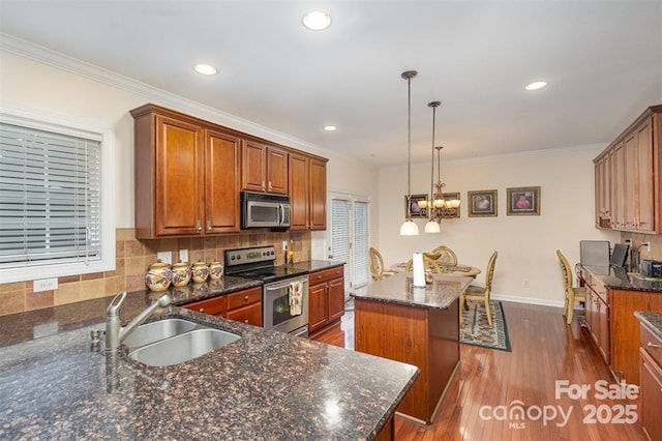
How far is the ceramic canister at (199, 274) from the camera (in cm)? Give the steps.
Opposite edges: (200, 261), (200, 283)
True size ≈ 20.1 cm
Size in pixels = 283 − 261 = 22 px
Focal length ≈ 310 px
Distance from the camera = focal length × true size ÷ size in pixels = 310 × 20.1 ÷ 22 = 283.2 cm
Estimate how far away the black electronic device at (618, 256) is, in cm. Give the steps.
Opposite edges: (622, 243), (616, 267)
True size ≈ 31.5 cm
Size in pixels = √((622 − 616)² + (267 − 243)²) = 25 px
Distance from the camera = focal length × true size ÷ size in pixels = 310 × 31.5 ÷ 25 = 390.6 cm
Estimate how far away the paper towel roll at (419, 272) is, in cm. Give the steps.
Opposite edges: (417, 252), (419, 287)
True size ≈ 30.9 cm
Size in pixels = √((419 − 417)² + (287 − 252)²) = 35 px
Distance from the camera = focal length × true size ÷ size in pixels = 310 × 30.9 ÷ 35 = 273.7 cm
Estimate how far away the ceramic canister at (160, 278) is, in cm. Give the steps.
Opposite edges: (158, 261), (158, 292)
True size ≈ 26.0 cm
Size in pixels = 292 − 261 = 31 px
Distance from the camera = focal length × true size ÷ size in pixels = 310 × 26.0 ÷ 31 = 260.0 cm
